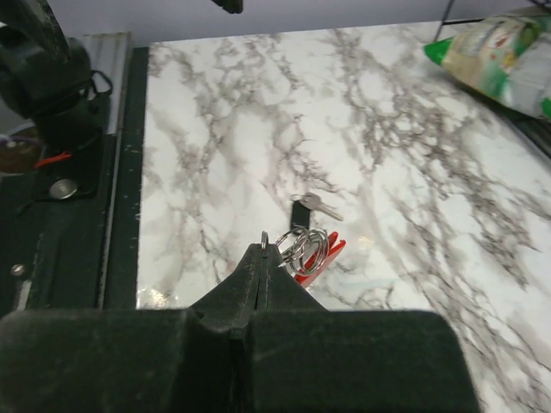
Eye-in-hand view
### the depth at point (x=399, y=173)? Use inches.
It's 16.7 in away.

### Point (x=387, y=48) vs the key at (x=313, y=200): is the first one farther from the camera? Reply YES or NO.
YES

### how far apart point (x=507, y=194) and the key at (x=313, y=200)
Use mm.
Roughly 238 mm in a straight line.

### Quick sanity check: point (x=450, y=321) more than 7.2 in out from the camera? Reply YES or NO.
YES

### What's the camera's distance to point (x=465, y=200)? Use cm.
About 40.1 cm from the camera.

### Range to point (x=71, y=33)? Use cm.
I'd estimate 60.2 cm.

